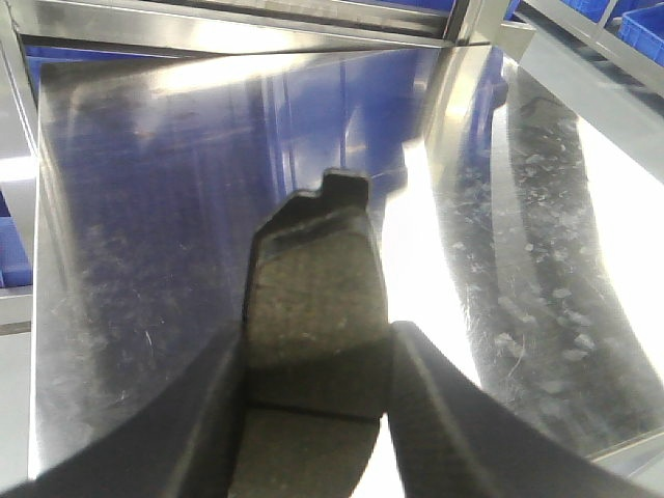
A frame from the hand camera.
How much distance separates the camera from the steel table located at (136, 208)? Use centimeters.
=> Approx. 42.7 cm
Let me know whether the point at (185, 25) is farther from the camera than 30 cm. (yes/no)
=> Yes
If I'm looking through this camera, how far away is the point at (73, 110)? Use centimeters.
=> Approx. 51.4 cm
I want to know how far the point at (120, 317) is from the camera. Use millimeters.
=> Approx. 348 mm
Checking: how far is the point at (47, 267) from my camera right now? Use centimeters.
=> Approx. 37.1 cm
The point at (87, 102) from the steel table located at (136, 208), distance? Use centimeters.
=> Approx. 17.2 cm
